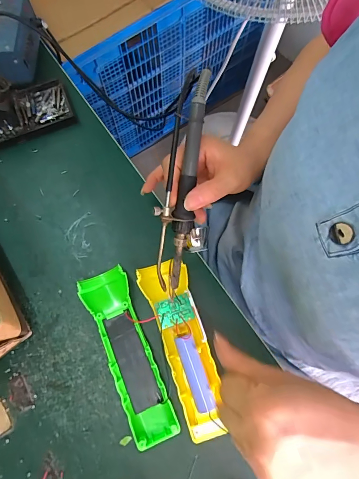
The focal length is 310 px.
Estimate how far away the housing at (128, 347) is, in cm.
31.1
